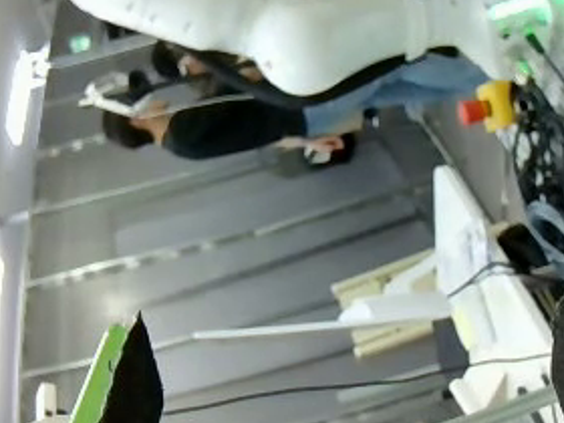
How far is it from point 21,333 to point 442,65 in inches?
103.28

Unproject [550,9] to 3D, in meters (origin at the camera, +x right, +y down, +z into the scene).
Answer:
(0.350, -0.260, 0.890)

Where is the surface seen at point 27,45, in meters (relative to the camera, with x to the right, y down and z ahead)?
(-2.093, -1.311, 5.659)

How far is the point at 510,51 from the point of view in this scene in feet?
3.076

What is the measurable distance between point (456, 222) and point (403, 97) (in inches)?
69.24

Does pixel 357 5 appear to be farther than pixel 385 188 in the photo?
No

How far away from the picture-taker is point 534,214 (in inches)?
41.20

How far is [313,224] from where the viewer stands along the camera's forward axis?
4.418m

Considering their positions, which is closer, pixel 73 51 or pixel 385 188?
pixel 385 188

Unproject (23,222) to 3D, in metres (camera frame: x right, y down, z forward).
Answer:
(-1.613, 0.092, 4.411)

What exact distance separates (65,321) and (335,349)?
1.496 meters

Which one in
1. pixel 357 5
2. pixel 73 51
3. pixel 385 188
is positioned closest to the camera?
pixel 357 5

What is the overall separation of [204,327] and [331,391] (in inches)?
31.66

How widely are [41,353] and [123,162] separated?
5.276 ft

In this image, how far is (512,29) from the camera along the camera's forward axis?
2.981ft

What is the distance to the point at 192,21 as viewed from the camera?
0.843m

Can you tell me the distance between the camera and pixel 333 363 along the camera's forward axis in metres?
3.682

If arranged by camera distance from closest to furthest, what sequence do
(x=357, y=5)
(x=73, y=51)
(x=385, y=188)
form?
(x=357, y=5), (x=385, y=188), (x=73, y=51)

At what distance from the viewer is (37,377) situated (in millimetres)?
3690

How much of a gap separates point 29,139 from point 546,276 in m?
4.488

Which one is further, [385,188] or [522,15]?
[385,188]

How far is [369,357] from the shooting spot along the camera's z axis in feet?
12.136

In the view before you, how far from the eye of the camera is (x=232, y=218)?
14.819ft
